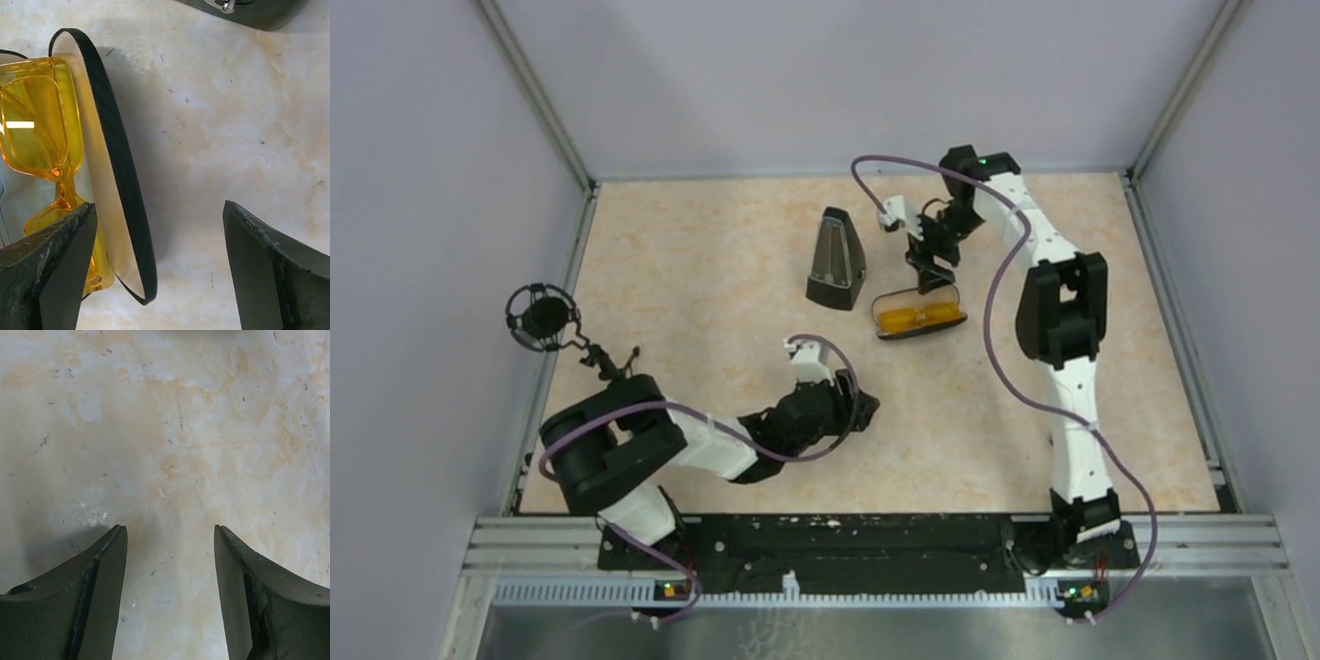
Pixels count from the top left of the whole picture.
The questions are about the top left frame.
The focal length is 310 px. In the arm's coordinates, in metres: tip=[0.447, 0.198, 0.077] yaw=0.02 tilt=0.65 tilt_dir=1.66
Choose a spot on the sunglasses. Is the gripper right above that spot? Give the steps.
Sunglasses: pixel (34, 125)
Where the gripper would land: (164, 181)
Error right in the image ≈ -0.068 m
Error up in the image ≈ 0.039 m
Image right, in the arm's axes = (cos(yaw), sin(yaw)) = (cos(0.02), sin(0.02)) = (1.000, 0.020)
Image up, in the arm's axes = (-sin(yaw), cos(yaw)) = (-0.020, 1.000)
Move = error right * image right + error up * image up = -0.068 * (1.000, 0.020) + 0.039 * (-0.020, 1.000) = (-0.069, 0.038) m
Target = tip + move = (0.447, 0.198) + (-0.069, 0.038) = (0.378, 0.236) m
Distance to move = sqrt((-0.069)^2 + 0.038^2) = 0.079 m
Lined up (within 0.02 m)? 0.079 >= 0.02, so no
